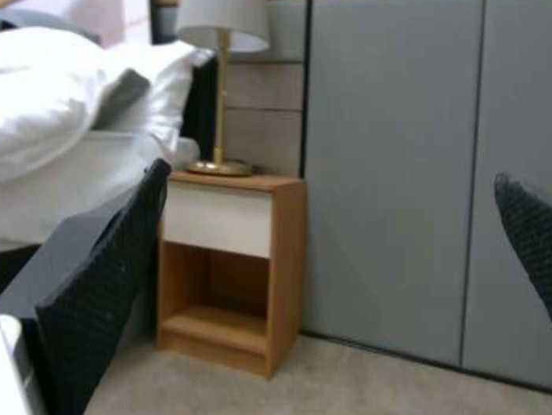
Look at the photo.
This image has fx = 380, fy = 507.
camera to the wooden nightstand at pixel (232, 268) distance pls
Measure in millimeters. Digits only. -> 1461
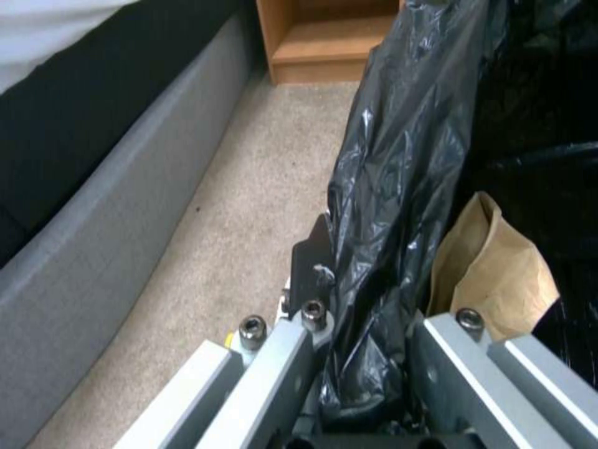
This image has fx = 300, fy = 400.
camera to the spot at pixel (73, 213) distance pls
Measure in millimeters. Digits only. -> 452
